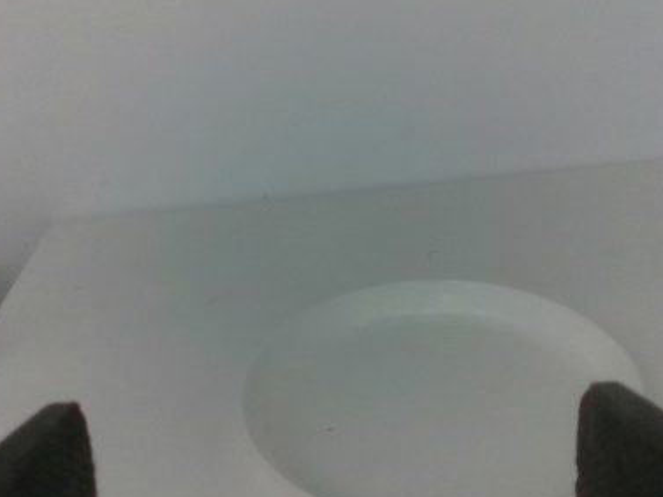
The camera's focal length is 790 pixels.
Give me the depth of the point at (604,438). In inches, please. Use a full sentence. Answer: Seen from the camera, the point at (604,438) lies at a depth of 4 inches.
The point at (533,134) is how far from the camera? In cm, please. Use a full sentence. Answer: The camera is separated from the point at (533,134) by 63 centimeters.
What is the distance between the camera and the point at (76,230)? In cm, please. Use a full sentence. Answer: In this image, the depth of the point at (76,230) is roughly 64 centimeters.
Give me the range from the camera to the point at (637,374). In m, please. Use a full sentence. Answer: The point at (637,374) sits 0.38 meters from the camera.
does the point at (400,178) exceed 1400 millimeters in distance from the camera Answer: Nope.
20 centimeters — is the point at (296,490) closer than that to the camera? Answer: Nope.
